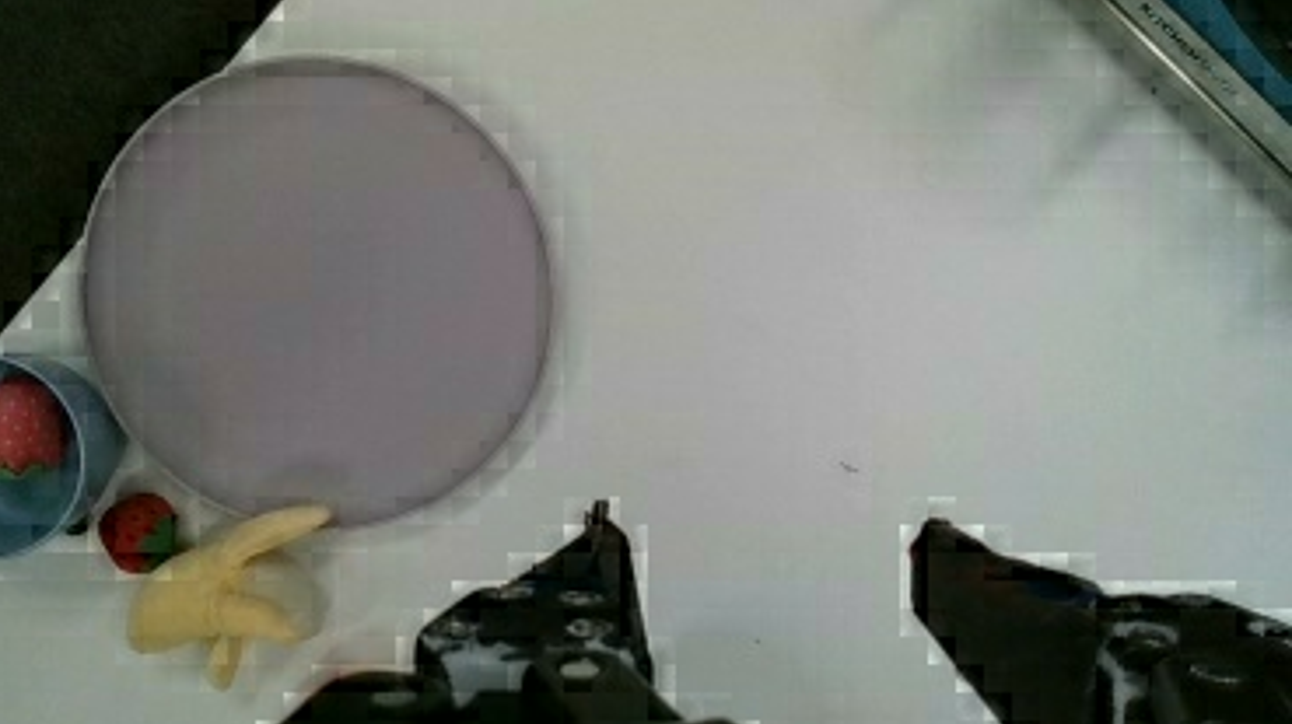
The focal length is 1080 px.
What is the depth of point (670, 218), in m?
0.55
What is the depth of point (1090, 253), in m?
0.56
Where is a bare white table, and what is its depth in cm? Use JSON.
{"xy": [859, 229], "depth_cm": 55.9}
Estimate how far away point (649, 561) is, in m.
0.55
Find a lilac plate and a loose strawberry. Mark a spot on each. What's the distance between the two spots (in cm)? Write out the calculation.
Lilac plate: at (316, 288), depth ≈ 54.0 cm
Loose strawberry: at (138, 529), depth ≈ 53.0 cm
Gap in the image plane ≈ 14.6 cm
Depth gap = 54.0 - 53.0 = 1.0 cm
Total distance = √(gap in the image plane² + depth gap²) = √(14.6² + 1.0²) = 14.6 cm
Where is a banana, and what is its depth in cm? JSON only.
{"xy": [229, 585], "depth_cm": 51.2}
